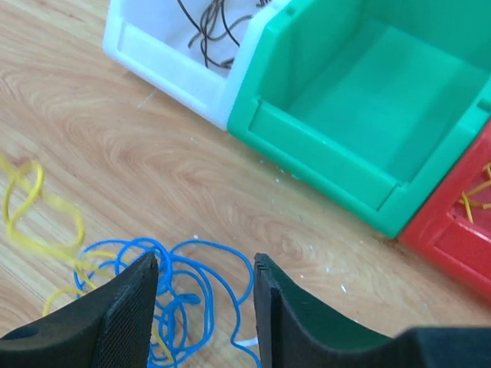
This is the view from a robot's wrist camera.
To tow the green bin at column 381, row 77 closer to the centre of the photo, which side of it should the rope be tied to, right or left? left
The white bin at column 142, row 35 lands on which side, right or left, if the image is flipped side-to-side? right
